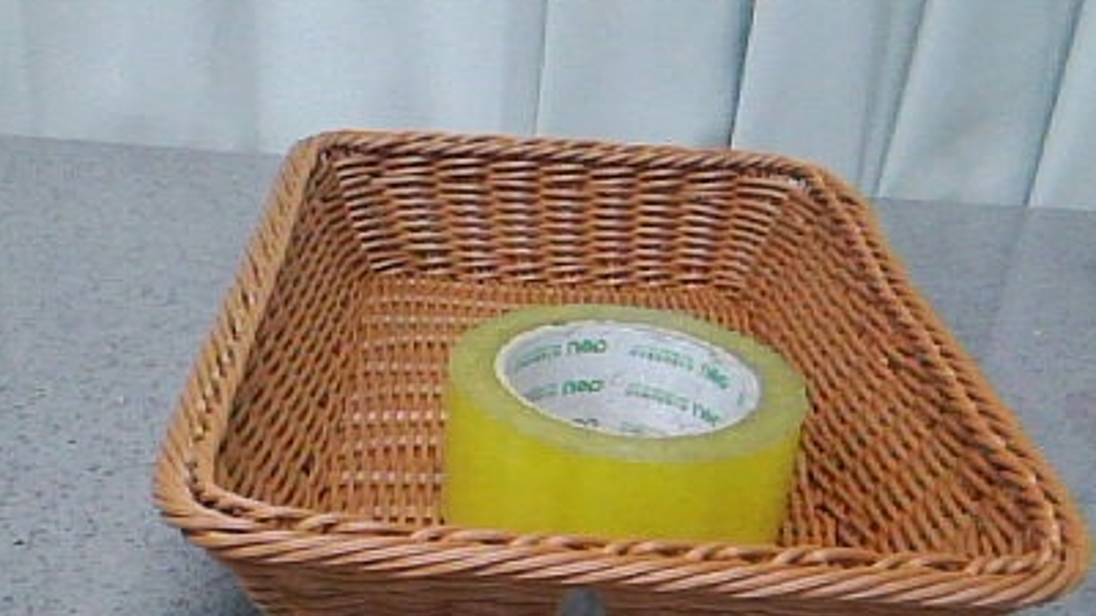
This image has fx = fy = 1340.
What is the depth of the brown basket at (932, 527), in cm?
39.3
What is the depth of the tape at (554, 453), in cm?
39.3
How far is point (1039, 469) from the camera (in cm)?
37.8
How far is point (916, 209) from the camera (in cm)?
79.6
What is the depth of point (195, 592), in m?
0.41
